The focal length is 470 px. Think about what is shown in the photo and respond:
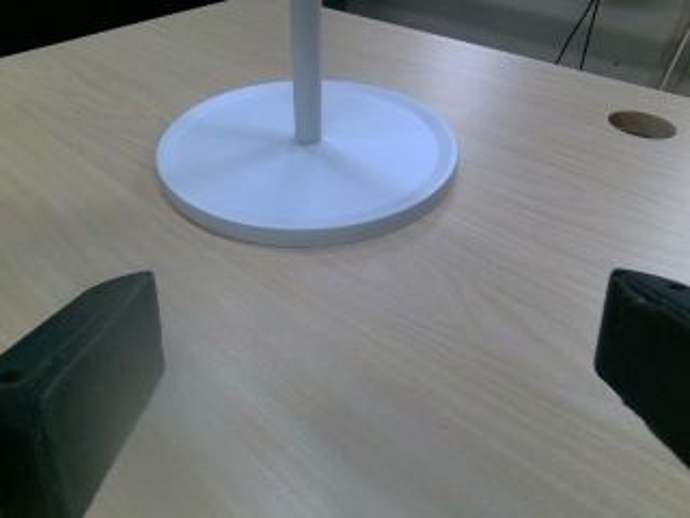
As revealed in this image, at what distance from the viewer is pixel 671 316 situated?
0.246 feet

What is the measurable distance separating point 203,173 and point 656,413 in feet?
0.896

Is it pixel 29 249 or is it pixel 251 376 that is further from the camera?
pixel 29 249

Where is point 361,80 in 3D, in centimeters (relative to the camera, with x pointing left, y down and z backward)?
(-1.5, -16.8, -44.2)

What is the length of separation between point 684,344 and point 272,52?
0.499m

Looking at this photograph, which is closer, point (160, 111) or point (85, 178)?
point (85, 178)

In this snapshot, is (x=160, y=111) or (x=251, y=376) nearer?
(x=251, y=376)

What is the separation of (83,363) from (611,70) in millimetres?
1554

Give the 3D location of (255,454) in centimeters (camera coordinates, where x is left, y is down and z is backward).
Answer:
(3.4, 7.3, -17.5)

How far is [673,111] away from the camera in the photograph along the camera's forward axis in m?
0.401

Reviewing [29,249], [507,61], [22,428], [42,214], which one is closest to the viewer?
[22,428]

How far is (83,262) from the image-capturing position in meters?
0.251

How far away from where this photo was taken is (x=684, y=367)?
0.073m

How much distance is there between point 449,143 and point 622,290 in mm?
262

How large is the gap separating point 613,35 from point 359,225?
1.355 meters

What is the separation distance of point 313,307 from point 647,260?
0.185 meters

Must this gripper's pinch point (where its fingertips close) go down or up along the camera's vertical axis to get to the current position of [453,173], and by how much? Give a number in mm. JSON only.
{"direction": "up", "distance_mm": 63}

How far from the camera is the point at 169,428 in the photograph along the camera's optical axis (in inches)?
7.13

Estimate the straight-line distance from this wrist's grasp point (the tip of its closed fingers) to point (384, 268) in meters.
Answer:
0.138

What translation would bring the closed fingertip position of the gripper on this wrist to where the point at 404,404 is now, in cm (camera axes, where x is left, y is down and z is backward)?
(-1.7, 5.3, -7.8)

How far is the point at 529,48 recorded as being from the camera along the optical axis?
139.7 centimetres

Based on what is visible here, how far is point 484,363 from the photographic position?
20.7 centimetres

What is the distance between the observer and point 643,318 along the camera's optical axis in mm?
80

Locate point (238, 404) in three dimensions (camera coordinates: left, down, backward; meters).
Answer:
(0.043, 0.059, -0.190)

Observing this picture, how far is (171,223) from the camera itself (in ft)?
0.910

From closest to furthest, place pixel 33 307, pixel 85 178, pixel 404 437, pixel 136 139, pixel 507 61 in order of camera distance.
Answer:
pixel 404 437
pixel 33 307
pixel 85 178
pixel 136 139
pixel 507 61

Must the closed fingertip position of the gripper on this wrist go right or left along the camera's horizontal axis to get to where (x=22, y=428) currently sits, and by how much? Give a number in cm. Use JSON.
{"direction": "left", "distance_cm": 4.6}
